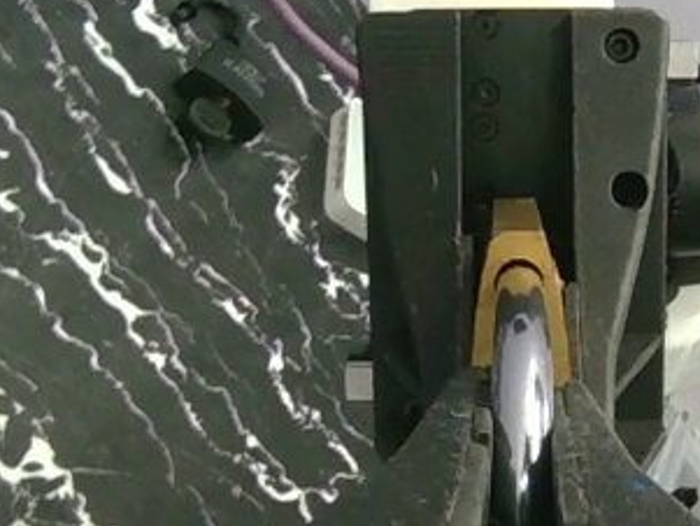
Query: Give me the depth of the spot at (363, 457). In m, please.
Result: The camera is 0.631 metres from the spot at (363, 457).
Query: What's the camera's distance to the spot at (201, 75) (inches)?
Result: 25.5 inches, roughly.
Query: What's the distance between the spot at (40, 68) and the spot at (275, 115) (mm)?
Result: Estimated: 170 millimetres.
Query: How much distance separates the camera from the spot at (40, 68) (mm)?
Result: Its depth is about 597 millimetres.
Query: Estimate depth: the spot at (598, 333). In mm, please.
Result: Estimated at 192 millimetres.
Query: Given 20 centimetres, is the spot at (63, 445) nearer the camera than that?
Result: no
